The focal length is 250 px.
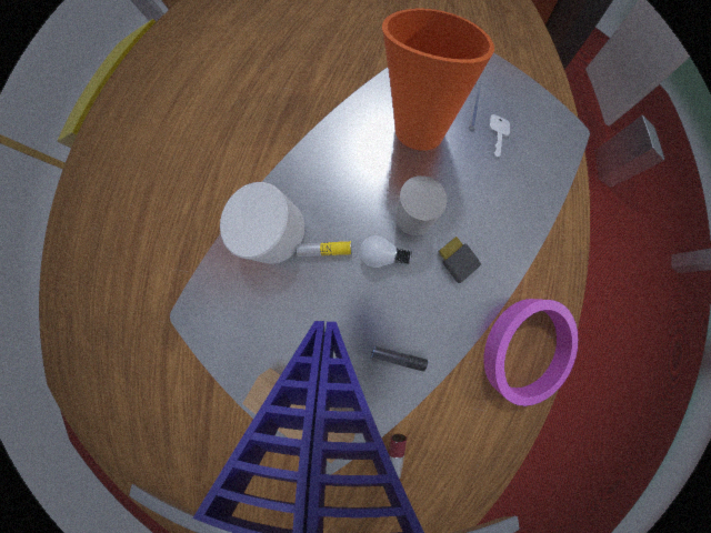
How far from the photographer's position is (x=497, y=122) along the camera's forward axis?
0.191m

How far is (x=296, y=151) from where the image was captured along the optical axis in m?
0.211

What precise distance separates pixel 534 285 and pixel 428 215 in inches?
5.11

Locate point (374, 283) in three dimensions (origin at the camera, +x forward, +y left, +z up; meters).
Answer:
(0.194, -0.015, -0.014)

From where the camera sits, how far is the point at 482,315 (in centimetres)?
18.3

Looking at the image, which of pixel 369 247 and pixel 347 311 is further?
pixel 347 311

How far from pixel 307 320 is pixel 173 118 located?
0.345 m

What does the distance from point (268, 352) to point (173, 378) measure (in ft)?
0.466

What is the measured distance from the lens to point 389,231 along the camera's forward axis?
19.6 cm

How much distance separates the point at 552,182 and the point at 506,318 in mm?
151

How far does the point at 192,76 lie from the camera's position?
24.9 centimetres

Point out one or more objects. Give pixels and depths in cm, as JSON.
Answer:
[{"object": "cylinder", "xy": [420, 204], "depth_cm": 14.9}, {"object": "plug", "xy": [459, 260], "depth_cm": 17.9}, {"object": "cup", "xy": [430, 77], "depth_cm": 10.4}, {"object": "battery", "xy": [324, 249], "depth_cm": 19.0}, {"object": "bulb", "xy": [382, 252], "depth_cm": 17.3}]

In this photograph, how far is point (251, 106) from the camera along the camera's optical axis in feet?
0.737

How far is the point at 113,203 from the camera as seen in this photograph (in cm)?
24.3

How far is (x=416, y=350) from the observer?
18.6 cm

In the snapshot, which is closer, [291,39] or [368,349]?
[368,349]

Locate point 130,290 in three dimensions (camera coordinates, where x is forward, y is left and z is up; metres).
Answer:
(0.224, 0.292, -0.031)
